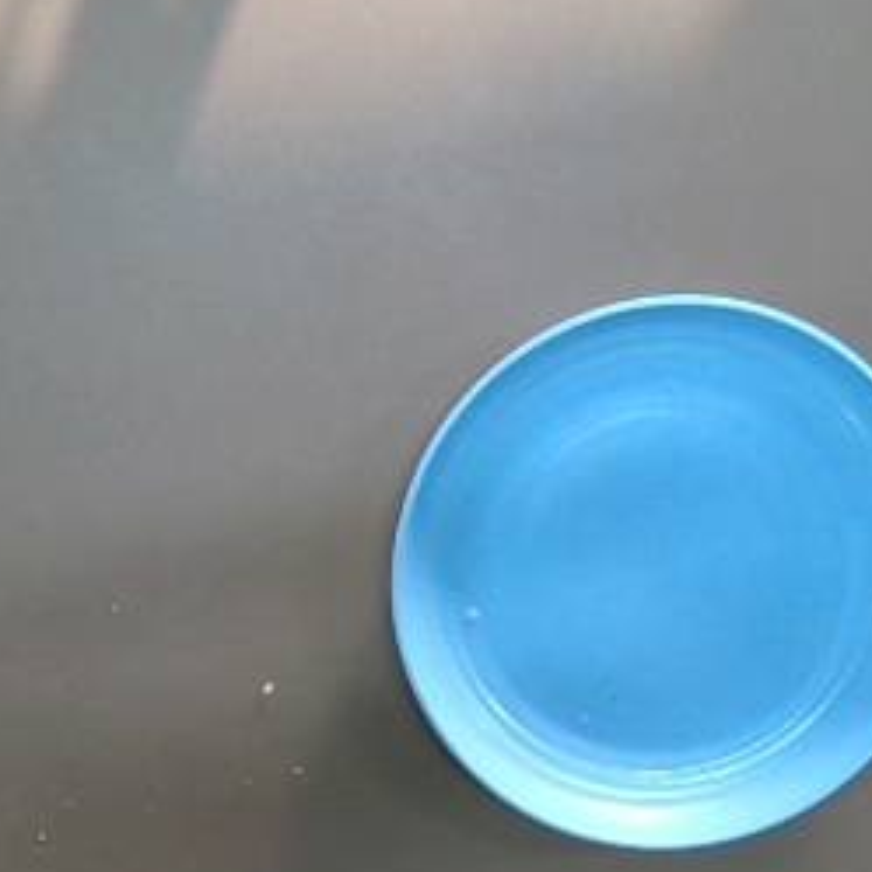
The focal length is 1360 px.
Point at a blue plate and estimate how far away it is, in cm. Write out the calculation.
Location: (677, 537)
Opposite edges: (672, 299), (672, 845)
Apparent size = 845 − 299 = 546 px
Real size ≈ 19.7 cm
Distance = focal length × real size ÷ apparent size = 1360 × 19.7 ÷ 546 = 49.1 cm
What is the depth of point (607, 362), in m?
0.473
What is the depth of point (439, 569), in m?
0.485
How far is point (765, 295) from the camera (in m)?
0.484
